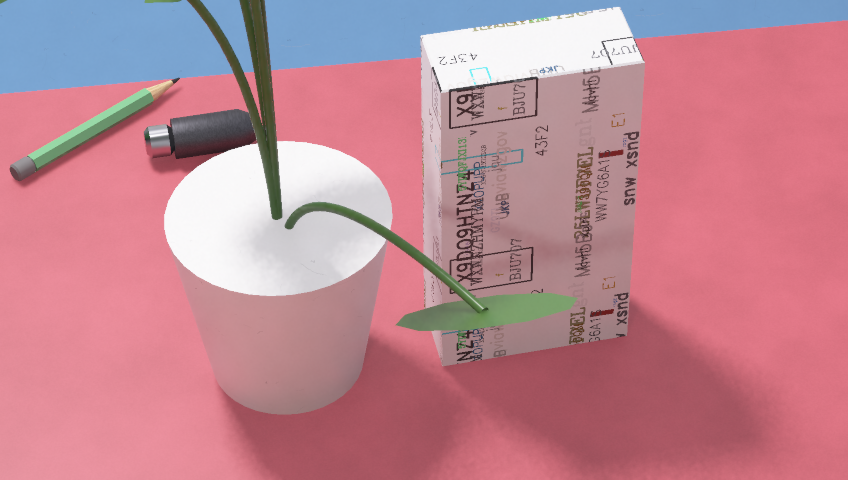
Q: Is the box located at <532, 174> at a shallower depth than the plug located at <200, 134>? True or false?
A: true
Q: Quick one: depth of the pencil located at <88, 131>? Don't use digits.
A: one hundred twenty-four centimetres
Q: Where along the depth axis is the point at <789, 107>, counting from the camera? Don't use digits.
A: one hundred twenty-six centimetres
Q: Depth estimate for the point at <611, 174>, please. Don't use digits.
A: one hundred seven centimetres
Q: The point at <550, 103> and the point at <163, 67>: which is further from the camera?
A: the point at <163, 67>
